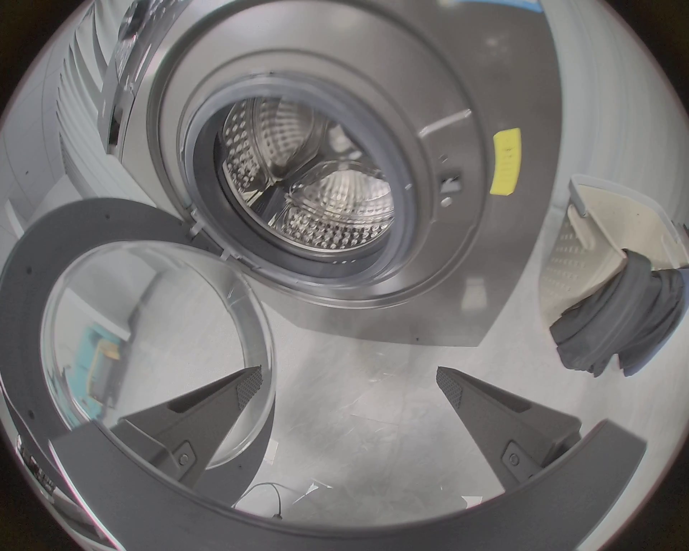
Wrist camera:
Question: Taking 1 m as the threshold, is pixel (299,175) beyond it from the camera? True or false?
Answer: false

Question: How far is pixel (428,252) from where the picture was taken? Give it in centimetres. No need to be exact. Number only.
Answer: 21

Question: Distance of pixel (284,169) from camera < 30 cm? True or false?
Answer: false

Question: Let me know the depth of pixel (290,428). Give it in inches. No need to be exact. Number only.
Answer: 18

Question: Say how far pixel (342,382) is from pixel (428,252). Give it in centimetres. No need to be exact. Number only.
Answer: 47

